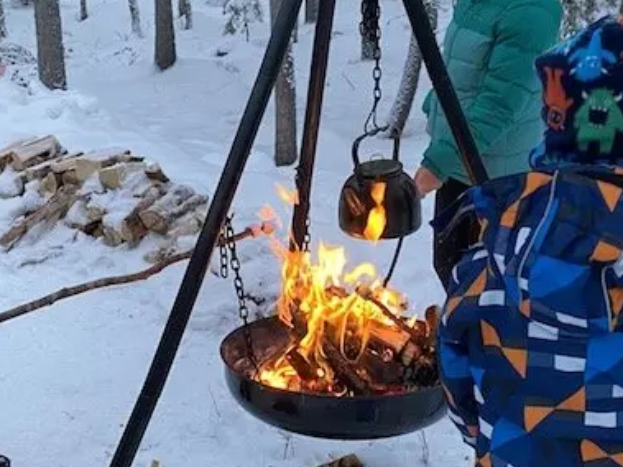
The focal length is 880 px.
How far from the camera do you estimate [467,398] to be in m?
2.17

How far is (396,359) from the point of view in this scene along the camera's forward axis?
12.0 ft

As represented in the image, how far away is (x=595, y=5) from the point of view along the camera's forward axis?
46.5 ft

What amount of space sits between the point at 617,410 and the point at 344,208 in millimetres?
1944

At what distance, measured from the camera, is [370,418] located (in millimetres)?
3089

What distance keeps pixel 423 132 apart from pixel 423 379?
10.9m

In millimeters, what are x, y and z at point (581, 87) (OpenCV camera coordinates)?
(534, -288, 1771)

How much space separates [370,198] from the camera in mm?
3550

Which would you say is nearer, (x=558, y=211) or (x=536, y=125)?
(x=558, y=211)

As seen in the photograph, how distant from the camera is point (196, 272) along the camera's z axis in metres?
3.00

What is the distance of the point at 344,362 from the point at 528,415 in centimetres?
166

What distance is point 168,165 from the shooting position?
29.4 ft

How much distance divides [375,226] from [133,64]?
19104mm

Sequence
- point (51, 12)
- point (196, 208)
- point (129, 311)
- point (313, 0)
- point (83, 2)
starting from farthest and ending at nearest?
point (83, 2)
point (313, 0)
point (51, 12)
point (196, 208)
point (129, 311)

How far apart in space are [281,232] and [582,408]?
5446 mm

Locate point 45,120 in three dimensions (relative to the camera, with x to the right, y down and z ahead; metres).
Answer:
(-2.91, -1.23, 9.53)

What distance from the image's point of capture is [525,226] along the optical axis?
1.78 metres

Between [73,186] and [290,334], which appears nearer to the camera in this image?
[290,334]

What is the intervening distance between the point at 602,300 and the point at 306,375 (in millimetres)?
1895

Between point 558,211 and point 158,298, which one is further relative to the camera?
point 158,298

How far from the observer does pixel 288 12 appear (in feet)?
10.2

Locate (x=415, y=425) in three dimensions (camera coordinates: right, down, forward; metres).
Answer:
(0.38, 0.70, 3.19)

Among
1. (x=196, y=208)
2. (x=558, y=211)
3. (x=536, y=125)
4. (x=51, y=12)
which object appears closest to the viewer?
(x=558, y=211)
